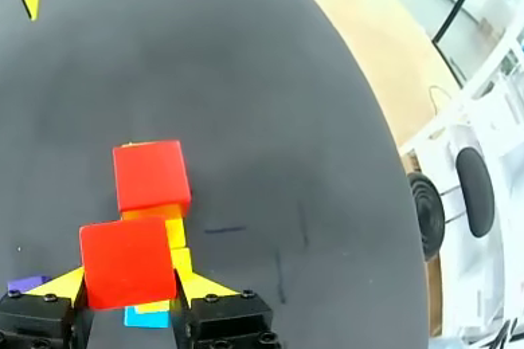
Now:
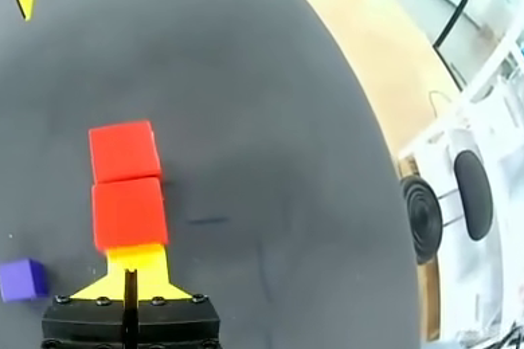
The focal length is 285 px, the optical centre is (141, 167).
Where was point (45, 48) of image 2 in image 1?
[47, 49]
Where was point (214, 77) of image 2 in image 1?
[225, 78]
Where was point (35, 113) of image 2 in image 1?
[40, 118]
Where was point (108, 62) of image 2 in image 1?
[114, 63]
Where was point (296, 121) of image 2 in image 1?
[308, 123]
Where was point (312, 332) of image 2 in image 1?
[326, 336]
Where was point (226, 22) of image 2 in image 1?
[234, 20]
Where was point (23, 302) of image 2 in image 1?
hidden
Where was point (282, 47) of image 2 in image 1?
[291, 47]
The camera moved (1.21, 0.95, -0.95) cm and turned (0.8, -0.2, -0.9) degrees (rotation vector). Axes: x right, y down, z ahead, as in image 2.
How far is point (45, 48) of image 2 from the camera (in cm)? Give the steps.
Match in image 1: (47, 49)
Lens distortion: too large to triangulate
Depth by eye ≈ 33.4 cm
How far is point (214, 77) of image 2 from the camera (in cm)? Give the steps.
Match in image 1: (225, 78)
Lens distortion: too large to triangulate
Depth by eye ≈ 30.2 cm
